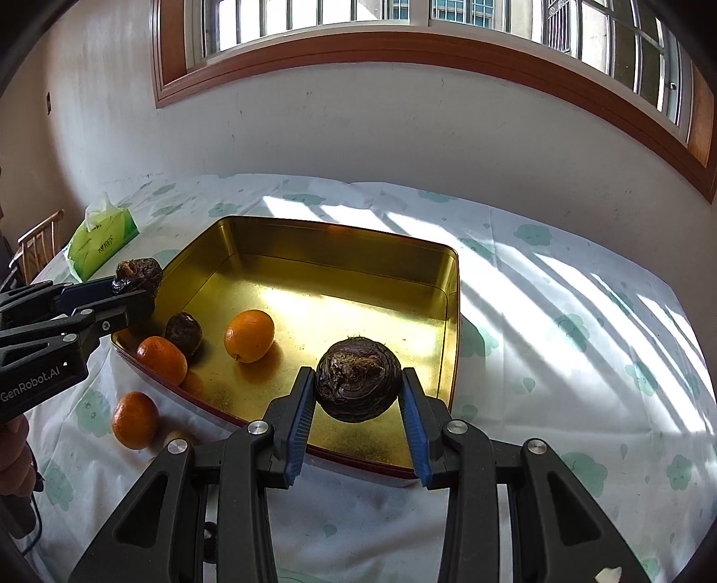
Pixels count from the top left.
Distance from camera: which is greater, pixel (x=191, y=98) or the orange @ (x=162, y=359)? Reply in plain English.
Between the orange @ (x=162, y=359) and pixel (x=191, y=98), the one that lies farther from the camera is pixel (x=191, y=98).
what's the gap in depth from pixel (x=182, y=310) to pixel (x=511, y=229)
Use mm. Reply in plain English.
How much farther pixel (x=511, y=229) is than pixel (x=182, y=310) from the camera: 106 mm.
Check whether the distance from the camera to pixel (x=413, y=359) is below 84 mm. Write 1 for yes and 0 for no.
0
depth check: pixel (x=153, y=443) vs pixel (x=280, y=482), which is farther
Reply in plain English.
Of pixel (x=153, y=443) and pixel (x=280, y=482), the more distant from the viewpoint is pixel (x=153, y=443).
